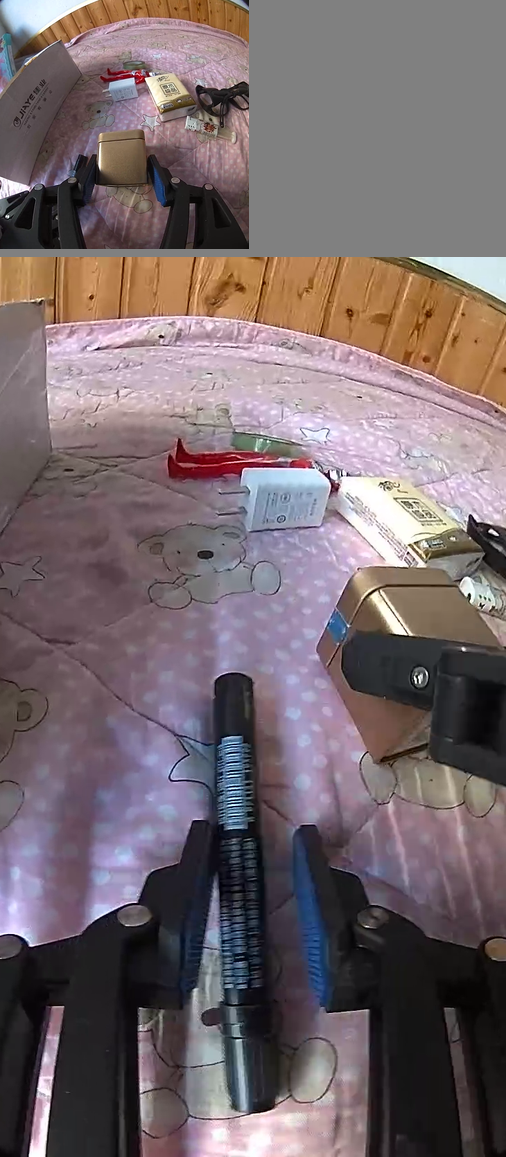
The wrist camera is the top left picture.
(1) i wonder if the gold tin at x=121, y=157 is wider than 2 centimeters
Solution: Yes
(2) For this image, determine the depth of the gold tin at x=121, y=157. Measure in centimeters. Just the number.
Solution: 10.2
